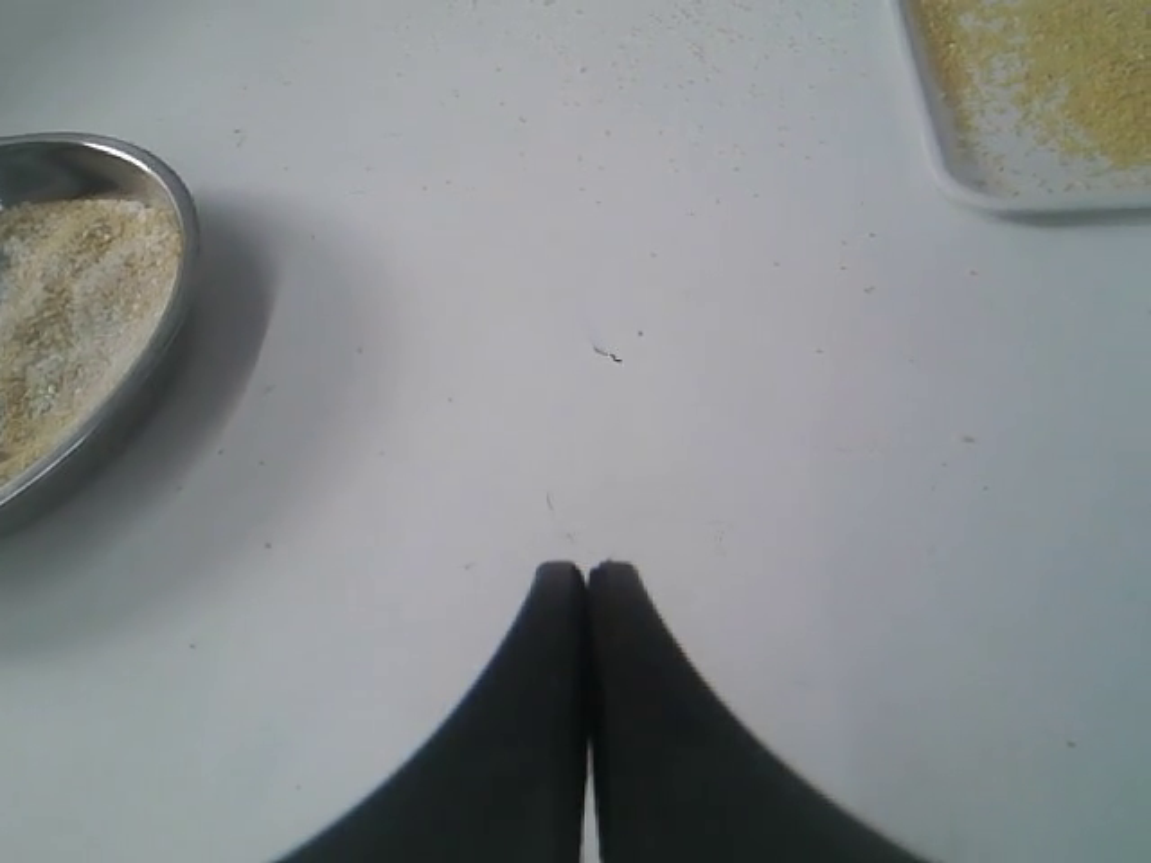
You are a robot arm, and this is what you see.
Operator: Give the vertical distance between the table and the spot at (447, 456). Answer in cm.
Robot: 0cm.
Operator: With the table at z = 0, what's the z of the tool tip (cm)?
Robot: 16cm.
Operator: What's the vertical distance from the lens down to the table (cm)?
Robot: 28cm.
